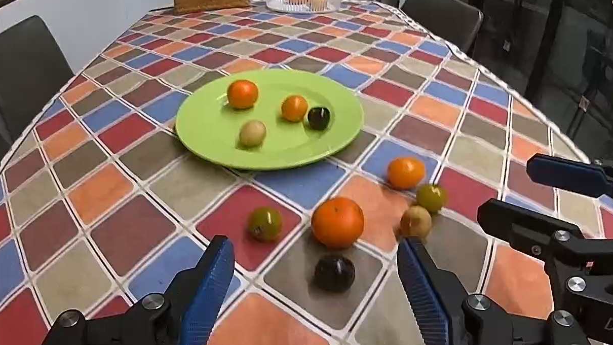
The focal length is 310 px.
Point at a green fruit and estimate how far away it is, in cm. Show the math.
Pixel: (265, 223)
Endpoints: (246, 224), (282, 224)
Size in the image = 282 - 246 = 36 px
Real size ≈ 2.7 cm
Depth = focal length × real size / size in the image = 310 × 2.7 / 36 = 23.2 cm
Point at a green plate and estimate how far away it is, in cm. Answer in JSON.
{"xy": [213, 141], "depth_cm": 31.6}
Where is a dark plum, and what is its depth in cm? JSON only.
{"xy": [335, 273], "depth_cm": 19.8}
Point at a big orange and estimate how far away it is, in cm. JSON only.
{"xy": [337, 222], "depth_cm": 21.9}
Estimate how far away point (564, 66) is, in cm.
104.9
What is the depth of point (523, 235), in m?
0.107
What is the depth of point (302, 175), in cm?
29.8
